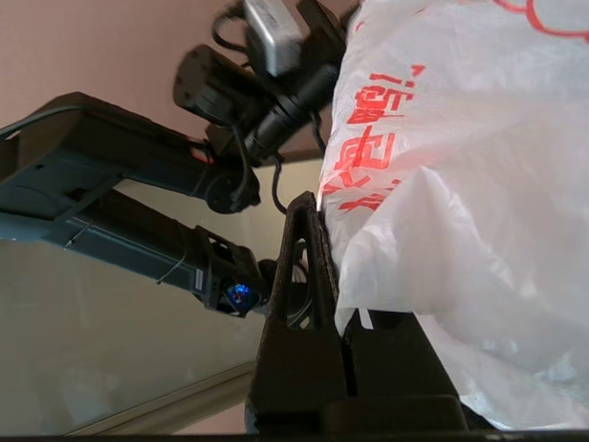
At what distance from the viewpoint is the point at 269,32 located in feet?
1.113

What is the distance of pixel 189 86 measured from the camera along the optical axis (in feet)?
1.269

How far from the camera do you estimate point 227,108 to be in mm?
394

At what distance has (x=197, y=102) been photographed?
38.4cm

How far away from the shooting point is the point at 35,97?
0.510 m
